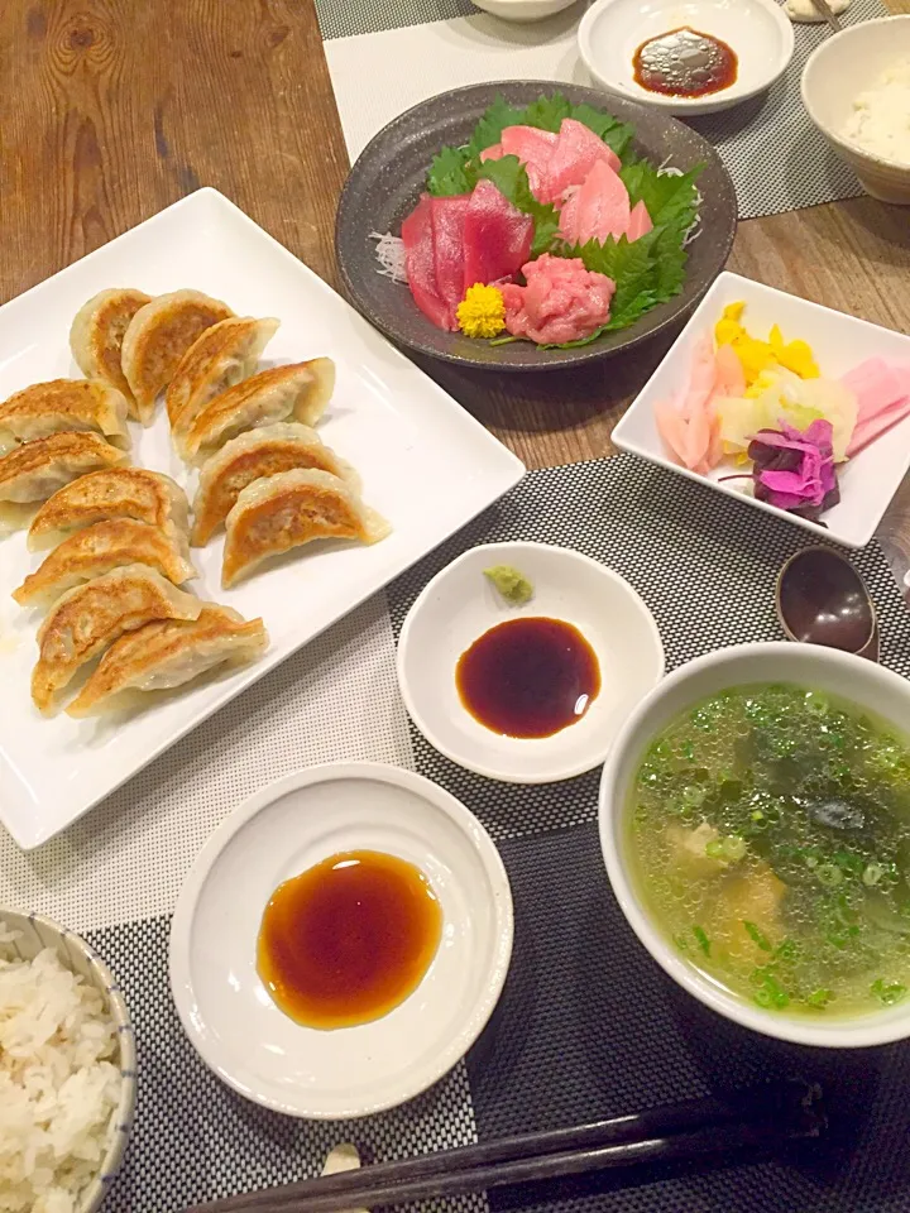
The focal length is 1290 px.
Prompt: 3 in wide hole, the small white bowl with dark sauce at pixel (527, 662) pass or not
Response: No.

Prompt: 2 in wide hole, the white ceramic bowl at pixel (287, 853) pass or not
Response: No.

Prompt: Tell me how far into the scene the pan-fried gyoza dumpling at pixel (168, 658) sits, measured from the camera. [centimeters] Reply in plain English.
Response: The estimated depth of the pan-fried gyoza dumpling at pixel (168, 658) from the camera is 49.0 cm.

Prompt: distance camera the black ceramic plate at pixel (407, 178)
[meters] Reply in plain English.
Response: The distance from the camera to the black ceramic plate at pixel (407, 178) is 0.640 m.

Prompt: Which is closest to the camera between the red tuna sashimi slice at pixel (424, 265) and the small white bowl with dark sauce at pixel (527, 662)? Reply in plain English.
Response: Of the two, the red tuna sashimi slice at pixel (424, 265) and the small white bowl with dark sauce at pixel (527, 662), the one nearest the camera is the small white bowl with dark sauce.

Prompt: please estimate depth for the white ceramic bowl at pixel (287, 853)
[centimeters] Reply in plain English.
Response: The depth of the white ceramic bowl at pixel (287, 853) is 45.8 cm.

